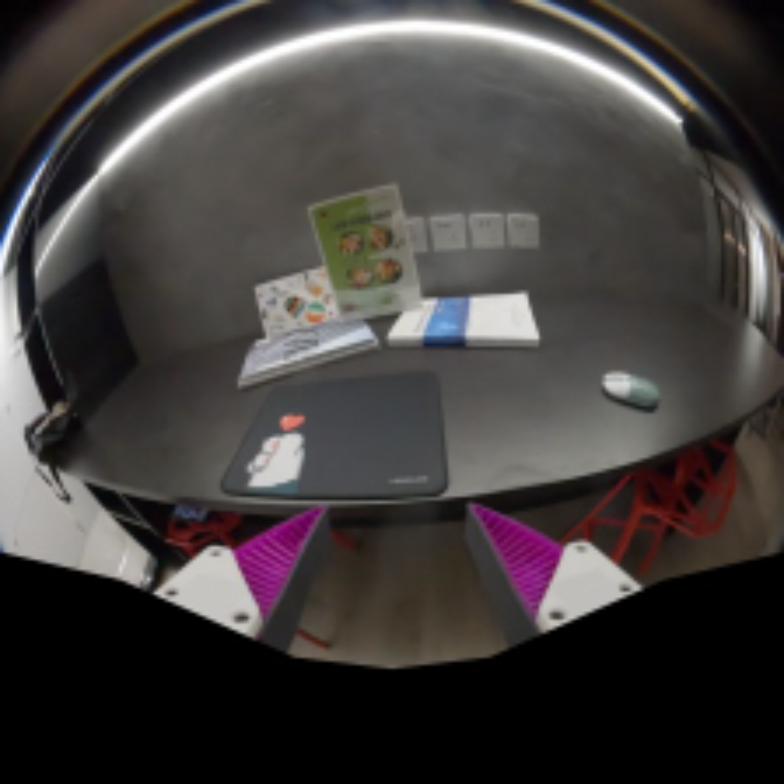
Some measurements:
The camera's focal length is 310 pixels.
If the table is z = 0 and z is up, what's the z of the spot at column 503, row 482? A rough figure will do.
0 millimeters
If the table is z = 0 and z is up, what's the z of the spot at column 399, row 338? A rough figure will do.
20 millimeters
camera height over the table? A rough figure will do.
268 millimeters
